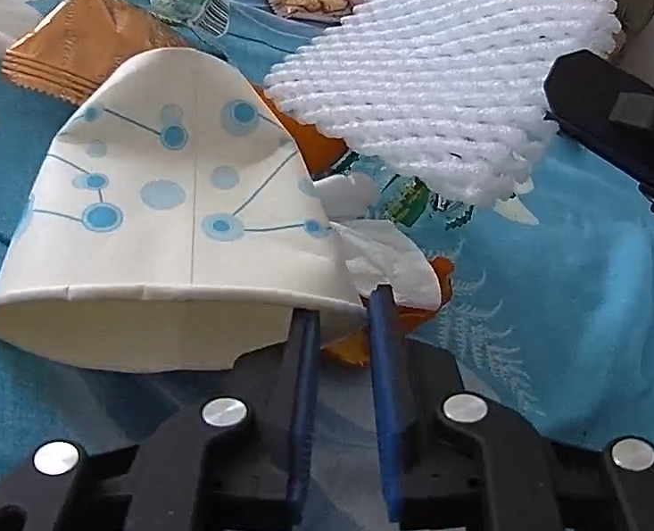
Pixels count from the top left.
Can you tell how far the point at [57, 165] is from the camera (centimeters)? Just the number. 12.2
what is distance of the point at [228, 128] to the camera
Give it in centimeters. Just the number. 13.8
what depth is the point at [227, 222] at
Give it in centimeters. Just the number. 12.2
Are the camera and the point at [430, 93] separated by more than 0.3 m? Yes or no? No
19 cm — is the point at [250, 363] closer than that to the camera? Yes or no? Yes
